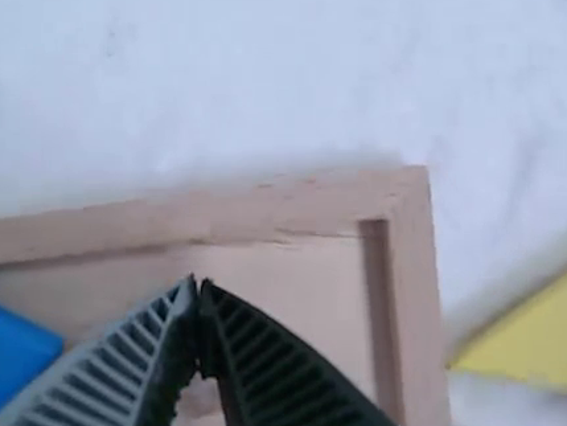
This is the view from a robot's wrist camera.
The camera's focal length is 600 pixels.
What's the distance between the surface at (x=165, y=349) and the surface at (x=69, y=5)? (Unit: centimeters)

about 7.3cm

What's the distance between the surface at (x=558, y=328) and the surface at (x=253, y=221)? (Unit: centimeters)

about 6.5cm

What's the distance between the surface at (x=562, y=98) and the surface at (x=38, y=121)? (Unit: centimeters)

about 10.9cm

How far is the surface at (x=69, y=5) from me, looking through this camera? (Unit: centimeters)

about 12.1cm

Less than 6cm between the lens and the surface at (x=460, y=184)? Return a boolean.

false

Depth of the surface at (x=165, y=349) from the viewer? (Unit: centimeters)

about 10.2cm

